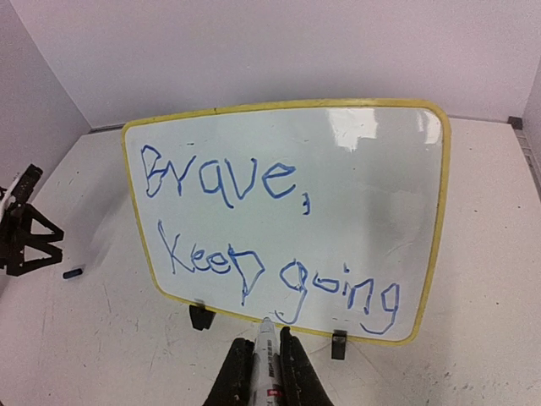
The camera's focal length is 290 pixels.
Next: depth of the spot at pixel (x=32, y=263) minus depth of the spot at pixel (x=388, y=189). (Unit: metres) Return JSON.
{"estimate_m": 0.127}
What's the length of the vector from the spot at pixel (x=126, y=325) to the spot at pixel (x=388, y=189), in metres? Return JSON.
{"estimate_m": 0.360}
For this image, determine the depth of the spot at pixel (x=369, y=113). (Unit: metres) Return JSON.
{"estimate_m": 0.173}
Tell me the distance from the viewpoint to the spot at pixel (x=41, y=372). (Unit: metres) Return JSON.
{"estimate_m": 0.318}
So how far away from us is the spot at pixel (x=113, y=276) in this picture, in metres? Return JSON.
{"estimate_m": 0.402}
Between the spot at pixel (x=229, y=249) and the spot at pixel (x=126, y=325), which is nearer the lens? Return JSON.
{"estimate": "spot at pixel (x=229, y=249)"}
